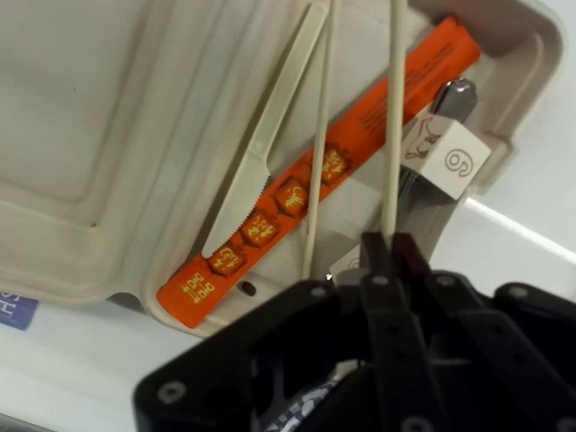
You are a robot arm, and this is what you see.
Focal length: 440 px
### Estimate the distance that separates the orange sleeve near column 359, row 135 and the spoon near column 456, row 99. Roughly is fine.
Close to 6 cm.

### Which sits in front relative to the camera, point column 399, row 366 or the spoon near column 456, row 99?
Point column 399, row 366 is nearer.

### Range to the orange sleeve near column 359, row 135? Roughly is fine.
About 24 cm from the camera.

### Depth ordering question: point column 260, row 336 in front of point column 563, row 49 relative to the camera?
yes

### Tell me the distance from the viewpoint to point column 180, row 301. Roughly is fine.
Its depth is about 25 cm.

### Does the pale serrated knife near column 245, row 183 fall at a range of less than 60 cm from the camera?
yes

